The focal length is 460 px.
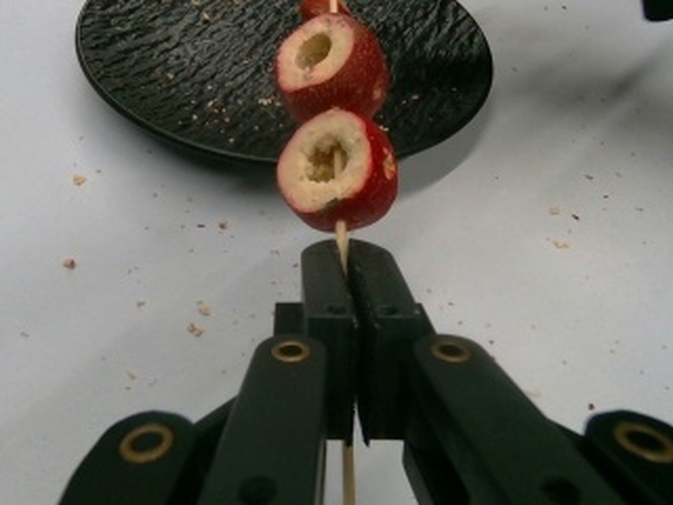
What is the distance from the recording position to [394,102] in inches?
8.78

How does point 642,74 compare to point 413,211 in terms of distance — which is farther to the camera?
point 642,74

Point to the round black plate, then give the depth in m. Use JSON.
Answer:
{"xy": [165, 64], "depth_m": 0.213}

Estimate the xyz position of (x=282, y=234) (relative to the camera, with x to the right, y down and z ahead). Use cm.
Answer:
(-2.2, -0.7, 18.2)

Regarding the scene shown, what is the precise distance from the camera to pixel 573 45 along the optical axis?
0.31 meters

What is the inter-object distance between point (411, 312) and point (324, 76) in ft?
0.18

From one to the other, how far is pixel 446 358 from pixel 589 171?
8.03 inches

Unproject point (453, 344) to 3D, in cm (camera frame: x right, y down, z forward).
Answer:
(1.8, 1.4, 7.3)

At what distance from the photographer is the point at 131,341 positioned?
0.15 m

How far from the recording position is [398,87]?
232 mm

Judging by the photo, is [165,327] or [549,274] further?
[549,274]

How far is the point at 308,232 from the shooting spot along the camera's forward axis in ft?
0.61

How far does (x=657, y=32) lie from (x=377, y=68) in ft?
1.08

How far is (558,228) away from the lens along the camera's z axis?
0.682 feet

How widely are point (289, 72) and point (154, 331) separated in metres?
0.10

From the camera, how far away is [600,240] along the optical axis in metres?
0.21

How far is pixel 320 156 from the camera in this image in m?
0.10

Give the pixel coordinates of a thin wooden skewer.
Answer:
(343, 238)

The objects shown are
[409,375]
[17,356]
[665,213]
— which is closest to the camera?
[409,375]
